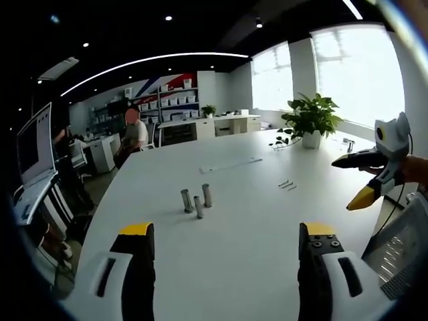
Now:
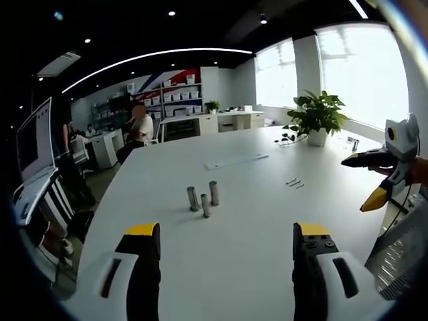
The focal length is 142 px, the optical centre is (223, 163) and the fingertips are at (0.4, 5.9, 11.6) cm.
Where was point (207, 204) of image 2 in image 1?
[200, 206]
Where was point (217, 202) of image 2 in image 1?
[209, 204]
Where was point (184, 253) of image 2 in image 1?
[179, 252]
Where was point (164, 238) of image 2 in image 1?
[159, 240]
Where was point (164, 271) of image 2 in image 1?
[158, 271]
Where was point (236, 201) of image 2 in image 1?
[229, 203]
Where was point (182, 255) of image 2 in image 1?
[177, 254]
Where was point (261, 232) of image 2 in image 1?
[253, 232]
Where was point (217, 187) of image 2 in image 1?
[209, 190]
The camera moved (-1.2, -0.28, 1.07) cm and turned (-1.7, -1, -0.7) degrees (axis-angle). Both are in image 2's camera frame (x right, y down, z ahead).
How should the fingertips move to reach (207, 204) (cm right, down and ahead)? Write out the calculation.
Same point in image 1: (200, 206)
Lens distortion: small
Corrected for the turn = (200, 206) rotated by (1.7, 1, 0.7) degrees = (202, 201)
Parallax in x = 202 - 207 = -5 px, too small to triangulate
Depth by eye ≈ 31.4 cm
Right of the camera ≈ -3.6 cm
Down from the camera ≈ 9.5 cm
From the fingertips = (right, down, depth) - fingertips = (-3.6, 9.5, 31.4) - (0.4, 5.9, 11.6) = (-4.0, 3.6, 19.8) cm
Is that point where the fingertips would close? no
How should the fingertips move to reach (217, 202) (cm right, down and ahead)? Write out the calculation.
Same point in image 1: (209, 204)
Lens distortion: small
Corrected for the turn = (209, 204) rotated by (1.7, 1, 0.7) degrees = (211, 199)
Parallax in x = 211 - 217 = -6 px, too small to triangulate
Depth by eye ≈ 35.9 cm
Right of the camera ≈ -1.6 cm
Down from the camera ≈ 10.4 cm
From the fingertips = (right, down, depth) - fingertips = (-1.6, 10.4, 35.9) - (0.4, 5.9, 11.6) = (-2.0, 4.5, 24.3) cm
Is that point where the fingertips would close? no
